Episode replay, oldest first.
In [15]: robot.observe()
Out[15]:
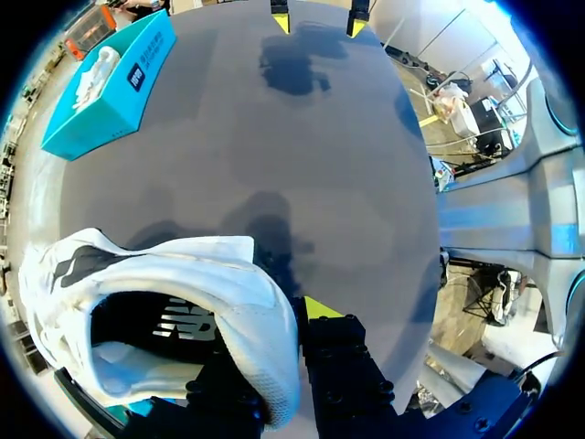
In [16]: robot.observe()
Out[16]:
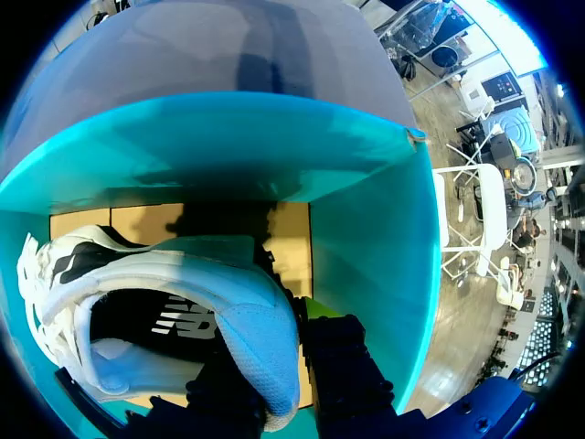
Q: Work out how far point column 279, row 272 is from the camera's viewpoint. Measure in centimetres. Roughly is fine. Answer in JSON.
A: {"estimate_cm": 18}
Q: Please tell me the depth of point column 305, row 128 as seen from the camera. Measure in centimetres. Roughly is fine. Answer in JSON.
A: {"estimate_cm": 6}
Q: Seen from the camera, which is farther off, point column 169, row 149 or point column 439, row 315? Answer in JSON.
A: {"estimate": "point column 439, row 315"}
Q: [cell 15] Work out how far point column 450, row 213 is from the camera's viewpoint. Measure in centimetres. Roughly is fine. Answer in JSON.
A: {"estimate_cm": 54}
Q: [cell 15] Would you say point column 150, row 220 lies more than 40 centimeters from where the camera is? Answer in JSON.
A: {"estimate": false}
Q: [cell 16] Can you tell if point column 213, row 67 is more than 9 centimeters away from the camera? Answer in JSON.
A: {"estimate": true}
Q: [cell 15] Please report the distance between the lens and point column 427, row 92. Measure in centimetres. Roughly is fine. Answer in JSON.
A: {"estimate_cm": 133}
